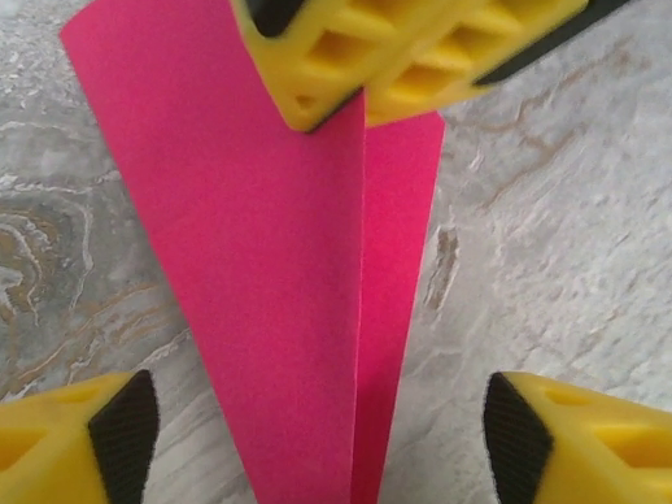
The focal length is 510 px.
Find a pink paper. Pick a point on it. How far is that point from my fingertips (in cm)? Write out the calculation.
Where the fingertips would meet: at (319, 401), depth ≈ 9.3 cm
Pink paper: at (186, 125), depth ≈ 14.6 cm
Forward = object depth − fingertip depth = 14.6 − 9.3 = 5.3 cm
Right of the fingertips ≈ -3.7 cm
Down from the fingertips ≈ -5.9 cm
Distance = √(forward² + right² + down²) = √(5.3² + (-3.7)² + (-5.9)²) = 8.8 cm
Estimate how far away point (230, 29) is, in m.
0.15
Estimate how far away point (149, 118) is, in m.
0.15
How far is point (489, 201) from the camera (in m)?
0.15
